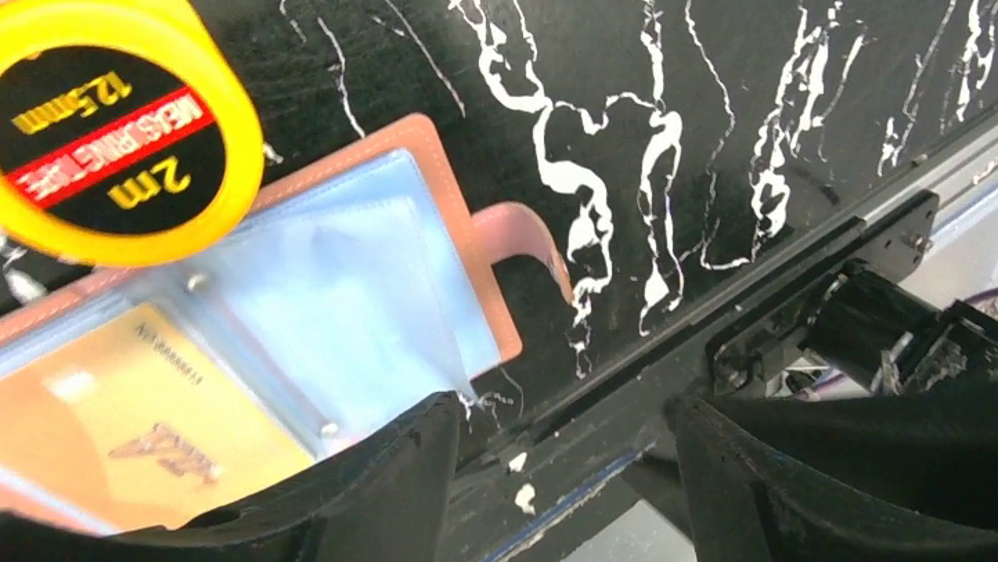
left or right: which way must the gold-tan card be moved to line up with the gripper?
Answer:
Right
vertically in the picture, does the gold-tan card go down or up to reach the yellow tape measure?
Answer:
Up
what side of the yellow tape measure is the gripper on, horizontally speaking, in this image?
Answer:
Right
